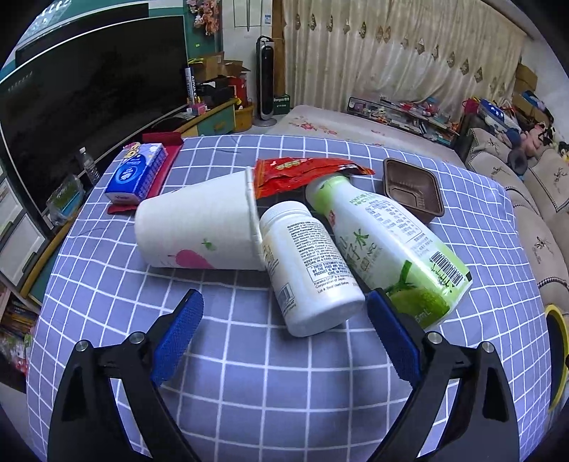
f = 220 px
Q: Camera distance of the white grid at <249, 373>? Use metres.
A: 0.112 m
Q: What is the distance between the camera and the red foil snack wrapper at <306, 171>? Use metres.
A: 0.185 m
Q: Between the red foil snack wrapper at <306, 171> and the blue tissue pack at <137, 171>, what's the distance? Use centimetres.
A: 17.8 cm
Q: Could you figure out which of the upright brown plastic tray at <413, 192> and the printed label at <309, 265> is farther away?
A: the upright brown plastic tray
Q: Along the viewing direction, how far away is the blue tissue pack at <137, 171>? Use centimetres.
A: 19.2 cm
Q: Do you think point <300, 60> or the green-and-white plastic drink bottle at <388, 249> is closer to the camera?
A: the green-and-white plastic drink bottle at <388, 249>
